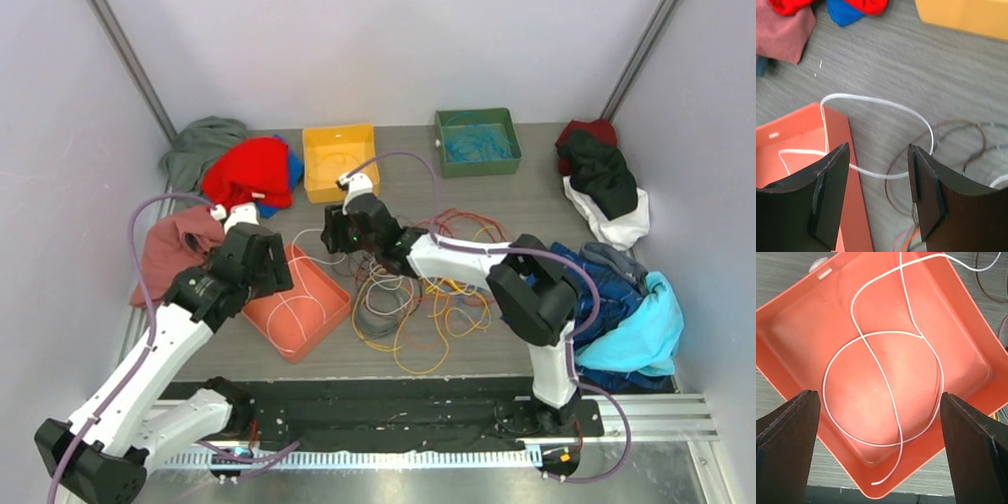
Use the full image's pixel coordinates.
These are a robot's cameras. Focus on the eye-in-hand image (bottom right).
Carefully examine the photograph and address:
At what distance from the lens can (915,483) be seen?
339 millimetres

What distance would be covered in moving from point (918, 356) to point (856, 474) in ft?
0.437

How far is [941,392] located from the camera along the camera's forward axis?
322 millimetres

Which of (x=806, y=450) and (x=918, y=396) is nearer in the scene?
(x=806, y=450)

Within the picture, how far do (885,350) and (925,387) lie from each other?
6.0cm

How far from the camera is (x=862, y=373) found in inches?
12.14

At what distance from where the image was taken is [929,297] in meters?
0.302

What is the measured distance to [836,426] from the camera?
0.314 meters

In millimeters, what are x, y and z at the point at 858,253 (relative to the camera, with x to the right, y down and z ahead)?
(-23, -121, 276)

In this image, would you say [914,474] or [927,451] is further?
[914,474]

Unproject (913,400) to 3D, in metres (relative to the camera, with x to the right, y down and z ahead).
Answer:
(0.034, 0.024, 0.320)

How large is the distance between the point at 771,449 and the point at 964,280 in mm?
278

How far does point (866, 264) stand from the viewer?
289 millimetres

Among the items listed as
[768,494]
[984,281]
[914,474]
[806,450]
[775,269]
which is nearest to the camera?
[768,494]

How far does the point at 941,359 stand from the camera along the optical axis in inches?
12.43

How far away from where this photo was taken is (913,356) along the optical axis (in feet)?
1.021

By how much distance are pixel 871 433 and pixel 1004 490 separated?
0.254 meters
